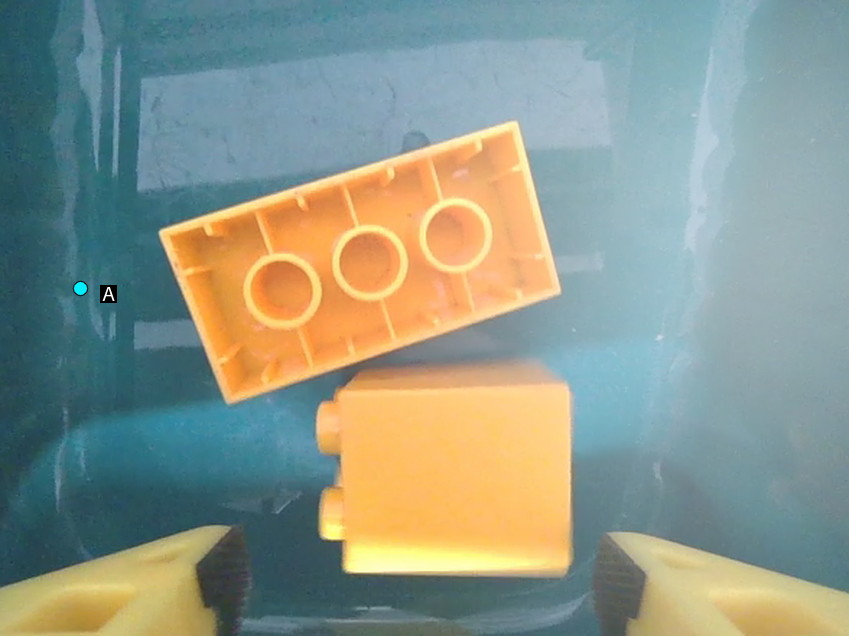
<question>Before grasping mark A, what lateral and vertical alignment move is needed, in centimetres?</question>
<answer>left: 6.8, up: 3.4</answer>
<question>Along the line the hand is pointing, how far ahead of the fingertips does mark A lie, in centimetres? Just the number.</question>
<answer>3.7</answer>
